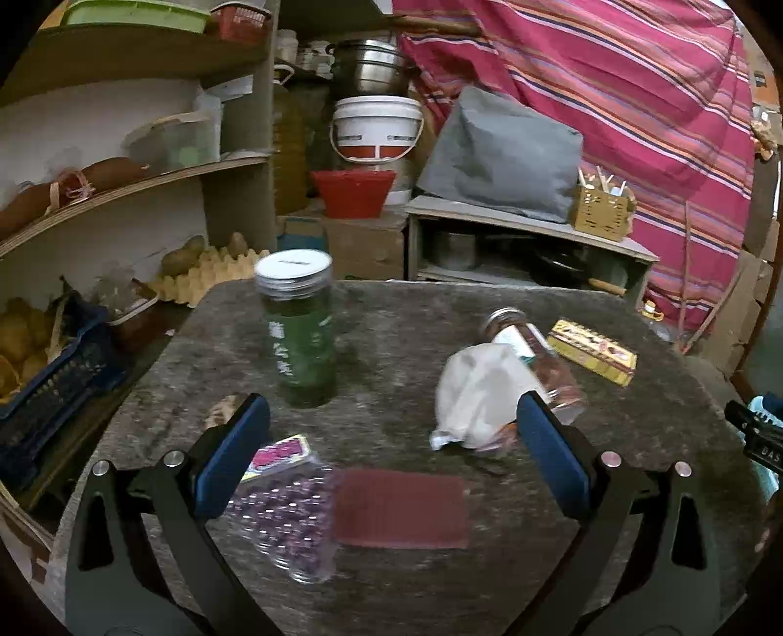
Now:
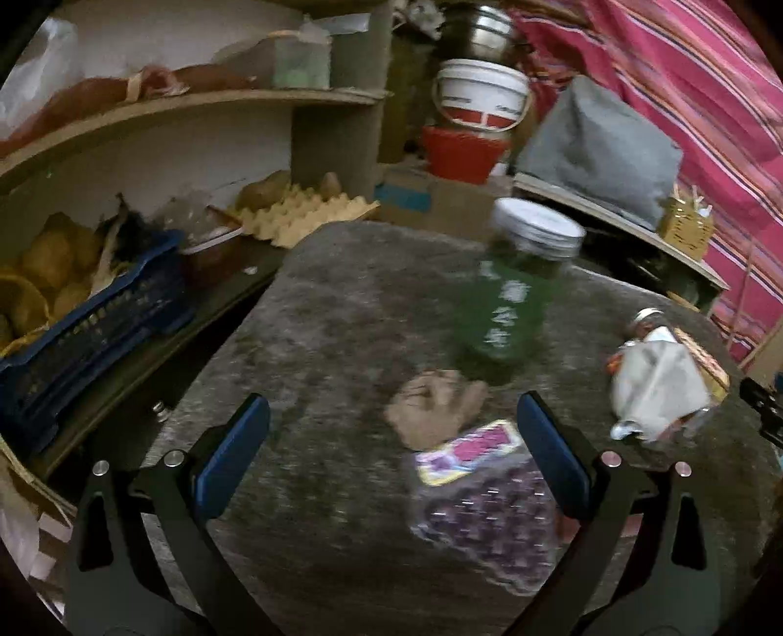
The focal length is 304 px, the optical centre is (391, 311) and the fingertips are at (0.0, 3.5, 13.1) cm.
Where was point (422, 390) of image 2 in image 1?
[217, 412]
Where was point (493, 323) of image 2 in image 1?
[277, 356]
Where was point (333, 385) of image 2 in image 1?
[188, 414]
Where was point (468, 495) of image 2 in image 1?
[254, 492]
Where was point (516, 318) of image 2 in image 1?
[287, 351]
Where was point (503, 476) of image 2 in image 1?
[287, 480]
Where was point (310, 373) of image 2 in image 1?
[175, 407]
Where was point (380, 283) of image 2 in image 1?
[239, 333]
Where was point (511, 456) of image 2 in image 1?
[298, 464]
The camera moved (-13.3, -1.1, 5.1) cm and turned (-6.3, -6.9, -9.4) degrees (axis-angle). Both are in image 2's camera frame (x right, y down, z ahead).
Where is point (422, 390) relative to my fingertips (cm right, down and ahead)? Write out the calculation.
Match in image 1: (217, 412)
Lens distortion: too large to triangulate
Depth by eye ≈ 16.6 cm
Right of the camera ≈ 1.7 cm
Down from the camera ≈ 4.5 cm
Offset = (right, down, depth) − fingertips = (1.7, 4.5, 16.6) − (0.0, 3.5, 13.1) = (1.7, 1.0, 3.5) cm
Is that point where the fingertips would close? no
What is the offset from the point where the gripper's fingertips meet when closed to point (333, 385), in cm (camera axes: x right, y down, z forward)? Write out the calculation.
Match in image 1: (188, 414)
Lens distortion: too large to triangulate
Depth by eye ≈ 20.2 cm
Right of the camera ≈ -4.0 cm
Down from the camera ≈ 5.1 cm
Offset = (right, down, depth) − fingertips = (-4.0, 5.1, 20.2) − (0.0, 3.5, 13.1) = (-4.0, 1.6, 7.1) cm
Is that point where the fingertips would close? no
